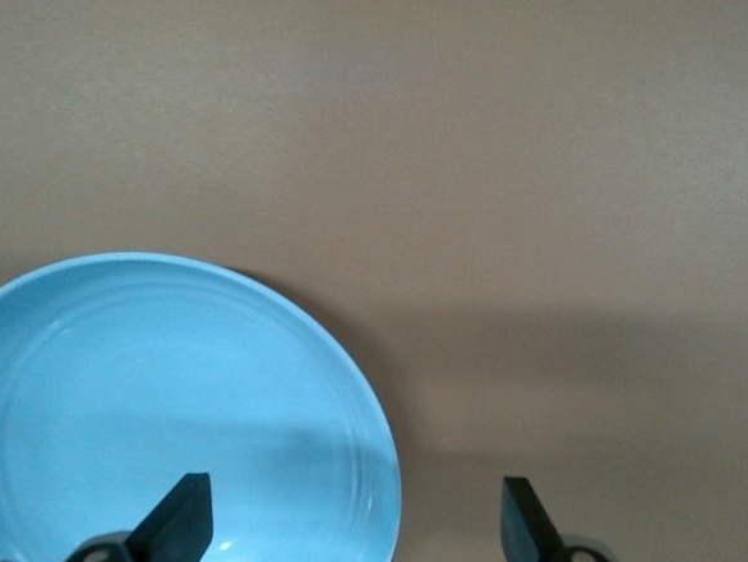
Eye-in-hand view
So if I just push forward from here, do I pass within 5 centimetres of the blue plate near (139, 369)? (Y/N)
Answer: N
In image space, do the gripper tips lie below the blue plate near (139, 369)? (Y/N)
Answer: Y.
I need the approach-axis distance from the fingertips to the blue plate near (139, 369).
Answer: About 52 millimetres.
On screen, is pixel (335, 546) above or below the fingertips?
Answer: Below.
